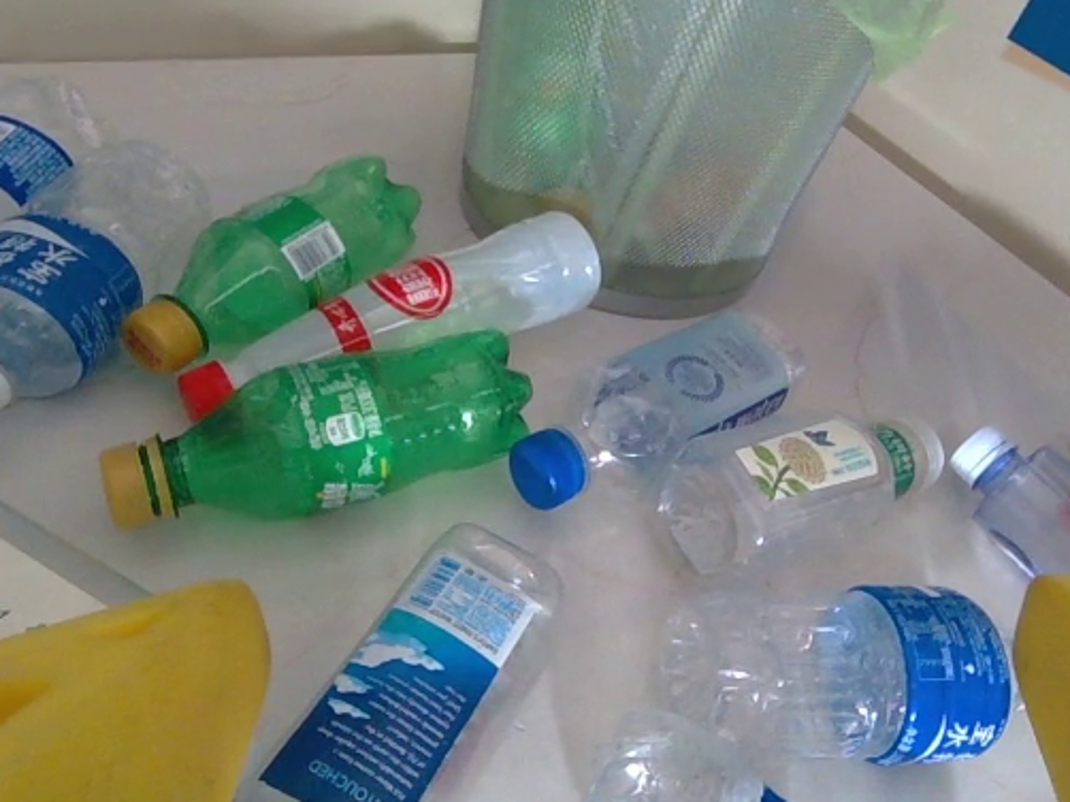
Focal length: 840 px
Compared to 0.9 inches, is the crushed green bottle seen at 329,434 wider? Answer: yes
